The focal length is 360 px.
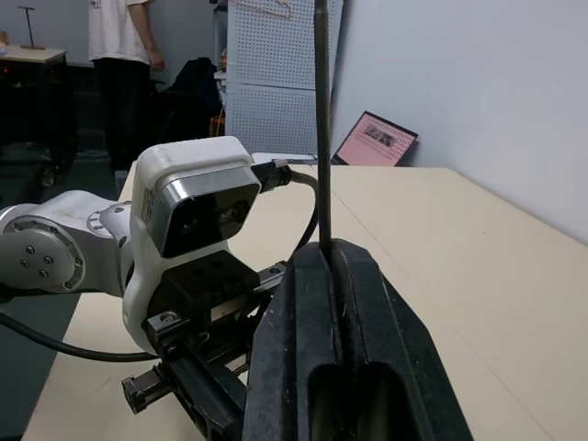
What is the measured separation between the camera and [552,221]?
640 mm

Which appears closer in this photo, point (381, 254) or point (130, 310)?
point (130, 310)

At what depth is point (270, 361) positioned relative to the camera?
0.201 ft

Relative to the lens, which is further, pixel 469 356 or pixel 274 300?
pixel 469 356

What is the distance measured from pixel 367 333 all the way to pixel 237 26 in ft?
4.243

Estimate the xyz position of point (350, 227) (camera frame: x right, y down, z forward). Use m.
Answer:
(0.092, 0.011, 0.546)

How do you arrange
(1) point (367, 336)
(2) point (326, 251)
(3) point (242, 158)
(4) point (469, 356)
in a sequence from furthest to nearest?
1. (4) point (469, 356)
2. (3) point (242, 158)
3. (2) point (326, 251)
4. (1) point (367, 336)

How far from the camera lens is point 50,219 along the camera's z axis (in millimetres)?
209

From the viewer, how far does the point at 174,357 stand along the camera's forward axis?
0.450ft

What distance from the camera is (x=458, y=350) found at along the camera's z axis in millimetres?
346

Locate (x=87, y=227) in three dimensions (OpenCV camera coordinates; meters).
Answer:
(-0.118, 0.004, 0.210)

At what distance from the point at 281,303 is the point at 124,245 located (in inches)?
5.69

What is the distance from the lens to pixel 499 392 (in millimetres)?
308

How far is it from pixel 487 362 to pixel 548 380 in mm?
52

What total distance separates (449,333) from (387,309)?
345mm

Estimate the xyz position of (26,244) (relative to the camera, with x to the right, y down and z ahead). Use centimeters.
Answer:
(-15.4, 1.5, 20.9)

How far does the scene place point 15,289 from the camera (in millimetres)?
225

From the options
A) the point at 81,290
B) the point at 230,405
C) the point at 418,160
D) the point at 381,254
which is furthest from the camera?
the point at 418,160

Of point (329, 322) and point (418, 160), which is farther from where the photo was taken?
point (418, 160)

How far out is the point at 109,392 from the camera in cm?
26.5

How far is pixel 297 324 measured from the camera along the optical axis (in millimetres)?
65

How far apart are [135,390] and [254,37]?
1.248 m
